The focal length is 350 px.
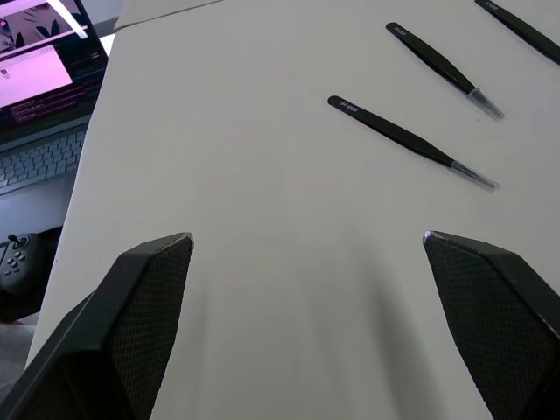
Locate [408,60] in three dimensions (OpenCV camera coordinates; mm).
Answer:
(86, -99, 228)

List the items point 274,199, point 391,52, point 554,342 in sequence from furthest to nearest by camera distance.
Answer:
1. point 391,52
2. point 274,199
3. point 554,342

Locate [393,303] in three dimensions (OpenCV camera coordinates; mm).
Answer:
(47, 38, 140)

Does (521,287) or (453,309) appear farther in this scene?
(453,309)

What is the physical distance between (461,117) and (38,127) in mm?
764

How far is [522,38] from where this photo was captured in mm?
219

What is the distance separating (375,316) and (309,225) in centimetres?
5.2

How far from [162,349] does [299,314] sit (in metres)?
0.076

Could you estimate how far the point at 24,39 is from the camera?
0.619 m

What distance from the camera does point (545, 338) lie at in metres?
0.057

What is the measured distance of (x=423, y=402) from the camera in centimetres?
11.8

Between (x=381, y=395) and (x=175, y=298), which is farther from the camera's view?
(x=381, y=395)

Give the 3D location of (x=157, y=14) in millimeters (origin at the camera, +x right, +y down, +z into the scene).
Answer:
(-126, -201, 353)

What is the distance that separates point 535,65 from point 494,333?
206 mm

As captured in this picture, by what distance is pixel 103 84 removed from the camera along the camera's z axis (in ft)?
0.964

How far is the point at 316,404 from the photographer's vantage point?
4.84 inches

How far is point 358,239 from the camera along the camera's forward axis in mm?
160

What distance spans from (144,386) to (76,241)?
155 mm

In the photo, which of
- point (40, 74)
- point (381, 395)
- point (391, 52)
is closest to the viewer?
point (381, 395)

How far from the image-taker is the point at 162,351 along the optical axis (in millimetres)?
77

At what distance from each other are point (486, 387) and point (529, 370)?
0.053ft

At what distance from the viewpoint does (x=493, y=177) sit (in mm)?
166

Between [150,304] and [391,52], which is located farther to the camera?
[391,52]
